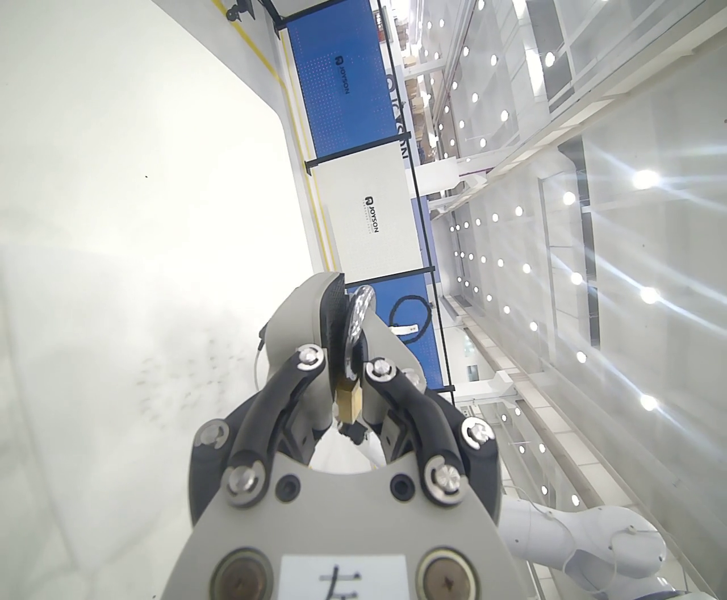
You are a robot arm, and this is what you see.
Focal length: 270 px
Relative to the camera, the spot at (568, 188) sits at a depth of 349 centimetres.
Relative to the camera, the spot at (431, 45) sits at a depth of 500 centimetres.
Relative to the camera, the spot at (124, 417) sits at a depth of 19 centimetres.
